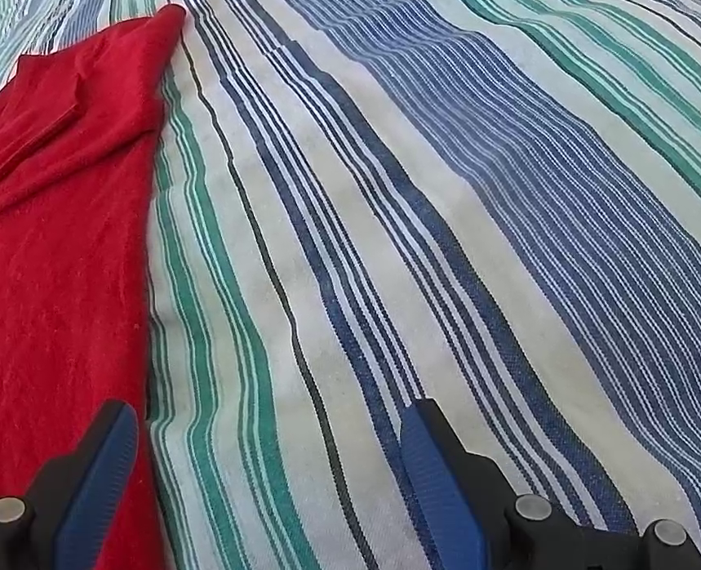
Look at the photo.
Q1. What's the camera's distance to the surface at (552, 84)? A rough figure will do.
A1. About 18 cm.

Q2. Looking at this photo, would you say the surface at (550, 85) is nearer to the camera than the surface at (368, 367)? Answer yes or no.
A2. no

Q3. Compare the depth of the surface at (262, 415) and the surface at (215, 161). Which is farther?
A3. Probably the surface at (215, 161).

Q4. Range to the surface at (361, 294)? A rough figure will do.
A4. It's about 16 cm away.

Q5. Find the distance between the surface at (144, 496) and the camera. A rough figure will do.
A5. Approximately 14 cm.

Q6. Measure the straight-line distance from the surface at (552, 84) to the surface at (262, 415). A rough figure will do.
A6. Looks like 16 cm.

